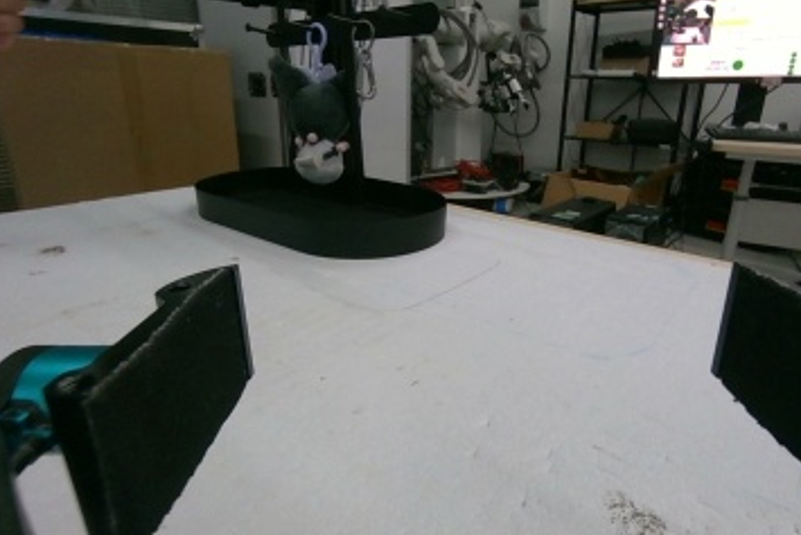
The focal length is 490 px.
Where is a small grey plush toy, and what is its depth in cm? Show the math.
Location: (314, 93)
Endpoints: (307, 74), (335, 178)
Size in pixels = sqrt((335 - 307)^2 + (178 - 74)^2) = 108 px
True size: about 10.7 cm
Distance = focal length * true size / size in pixels = 490 * 10.7 / 108 = 48.5 cm
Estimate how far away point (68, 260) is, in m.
0.382
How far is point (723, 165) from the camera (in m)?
2.460
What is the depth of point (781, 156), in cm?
116.0
